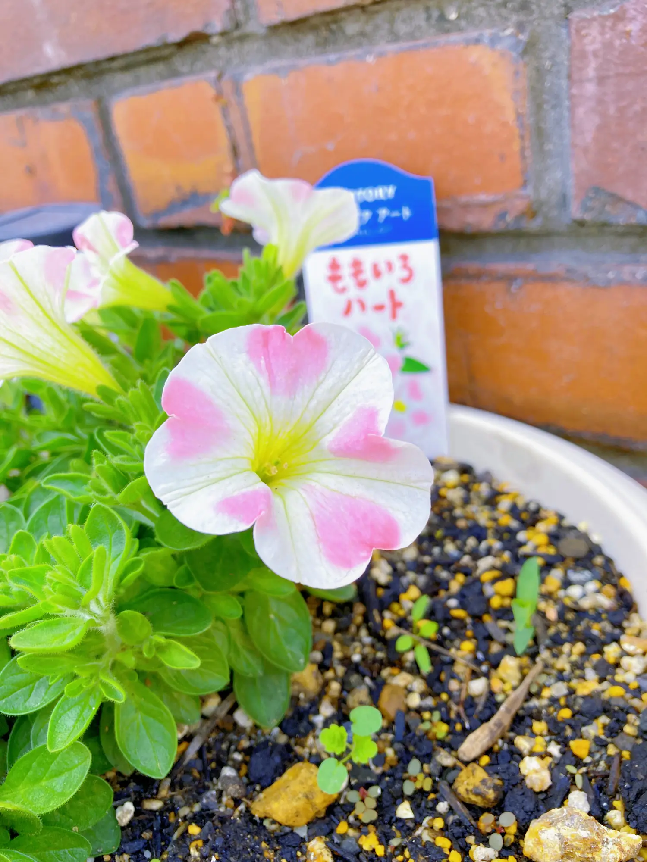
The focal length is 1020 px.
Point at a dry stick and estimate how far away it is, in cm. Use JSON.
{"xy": [497, 720], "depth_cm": 27.2}
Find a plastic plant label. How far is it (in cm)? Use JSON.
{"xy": [389, 291], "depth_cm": 33.6}
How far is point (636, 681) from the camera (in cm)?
27.4
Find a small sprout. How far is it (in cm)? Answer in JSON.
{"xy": [525, 604], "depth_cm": 29.5}
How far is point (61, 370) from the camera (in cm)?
26.5
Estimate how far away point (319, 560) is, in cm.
22.2
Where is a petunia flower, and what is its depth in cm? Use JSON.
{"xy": [289, 450], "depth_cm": 23.7}
